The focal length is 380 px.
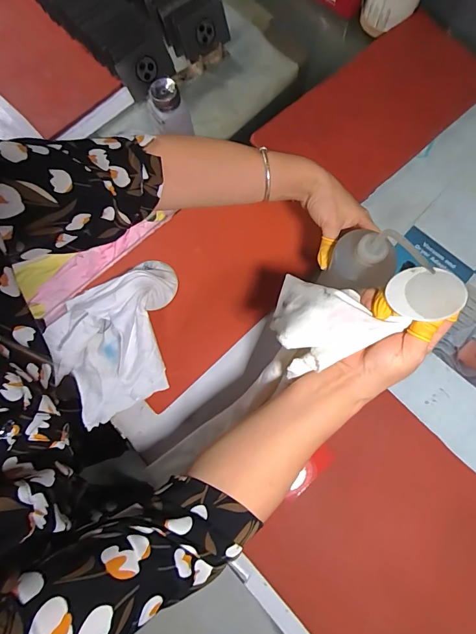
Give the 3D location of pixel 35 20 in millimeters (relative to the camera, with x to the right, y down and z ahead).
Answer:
(-417, -612, 780)

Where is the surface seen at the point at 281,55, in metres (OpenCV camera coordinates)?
(0.084, -0.505, 0.729)

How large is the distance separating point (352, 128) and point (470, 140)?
0.654 ft

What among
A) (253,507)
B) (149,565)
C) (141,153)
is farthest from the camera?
(141,153)

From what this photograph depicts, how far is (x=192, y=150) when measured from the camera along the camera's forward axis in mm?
396

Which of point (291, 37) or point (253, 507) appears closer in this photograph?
point (253, 507)

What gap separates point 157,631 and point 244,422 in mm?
654

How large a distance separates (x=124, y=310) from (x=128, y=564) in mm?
307

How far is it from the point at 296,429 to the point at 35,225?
282 mm

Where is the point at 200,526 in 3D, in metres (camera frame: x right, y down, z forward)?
(-0.030, 0.163, 0.295)

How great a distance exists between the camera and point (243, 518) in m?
0.306

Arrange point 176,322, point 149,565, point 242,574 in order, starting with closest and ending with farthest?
point 149,565, point 242,574, point 176,322

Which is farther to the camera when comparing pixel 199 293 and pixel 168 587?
pixel 199 293

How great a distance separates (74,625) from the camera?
0.211 m

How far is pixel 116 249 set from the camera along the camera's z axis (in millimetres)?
593

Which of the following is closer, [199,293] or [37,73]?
[199,293]

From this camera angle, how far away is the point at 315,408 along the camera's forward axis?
33.7 centimetres

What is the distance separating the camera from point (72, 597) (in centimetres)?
21.7

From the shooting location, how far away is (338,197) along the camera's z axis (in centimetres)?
44.0

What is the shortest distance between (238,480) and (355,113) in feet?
1.959

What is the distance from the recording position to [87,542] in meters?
0.259

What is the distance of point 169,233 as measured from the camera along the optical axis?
590mm

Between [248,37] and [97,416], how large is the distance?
73.4 cm
